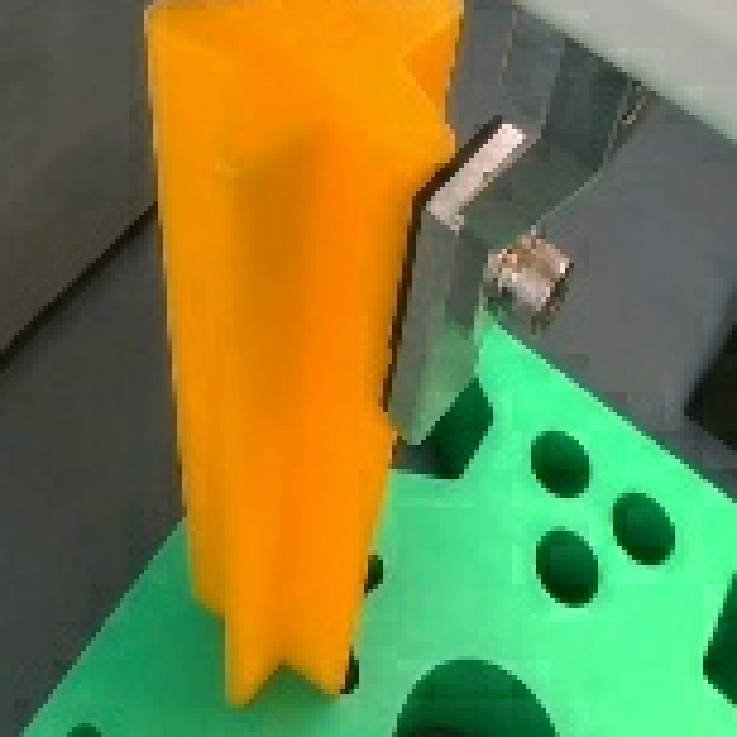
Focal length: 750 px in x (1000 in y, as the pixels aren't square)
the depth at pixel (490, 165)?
It's about 11.5 cm away.
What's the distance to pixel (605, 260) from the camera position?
It's roughly 40.6 cm from the lens.
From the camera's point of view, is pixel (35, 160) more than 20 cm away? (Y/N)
Y
